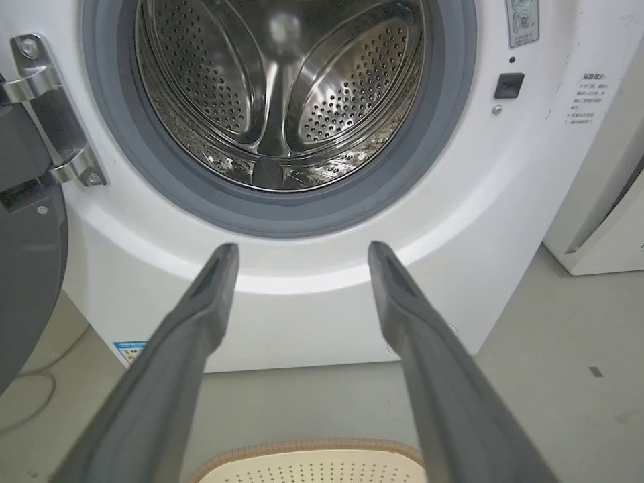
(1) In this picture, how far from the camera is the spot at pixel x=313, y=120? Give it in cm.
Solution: 70.1 centimeters.
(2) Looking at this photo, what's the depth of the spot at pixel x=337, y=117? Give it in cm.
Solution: 70.2 centimeters.
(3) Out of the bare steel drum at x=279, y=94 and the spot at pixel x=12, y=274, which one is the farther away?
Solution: The bare steel drum at x=279, y=94.
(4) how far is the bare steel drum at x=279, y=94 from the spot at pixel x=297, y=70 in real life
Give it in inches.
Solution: 2.4 inches.
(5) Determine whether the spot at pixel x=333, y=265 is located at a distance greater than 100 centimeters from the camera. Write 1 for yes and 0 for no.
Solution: 0
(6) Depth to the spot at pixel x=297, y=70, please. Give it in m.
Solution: 0.625 meters.
